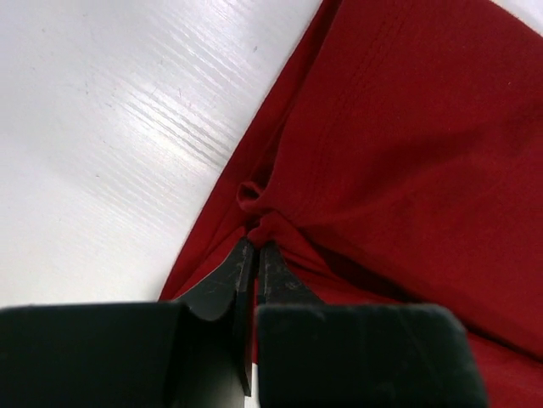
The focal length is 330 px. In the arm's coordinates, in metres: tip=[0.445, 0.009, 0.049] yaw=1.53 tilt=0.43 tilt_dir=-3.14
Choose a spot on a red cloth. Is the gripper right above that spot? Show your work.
Red cloth: at (387, 159)
Going straight down, the gripper lands at: (262, 226)
Error right in the image ≈ 0.059 m
Error up in the image ≈ 0.032 m
Image right, in the arm's axes = (cos(yaw), sin(yaw)) = (cos(1.53), sin(1.53)) = (0.041, 0.999)
Image up, in the arm's axes = (-sin(yaw), cos(yaw)) = (-0.999, 0.041)
Move = error right · image right + error up · image up = 0.059 · (0.041, 0.999) + 0.032 · (-0.999, 0.041) = (-0.030, 0.060) m
New position = tip + move = (0.445, 0.009) + (-0.030, 0.060) = (0.415, 0.069) m
Length of the move = √((-0.030)² + 0.060²) = 0.067 m
Lined up (within 0.02 m)? 0.067 ≥ 0.02, so no
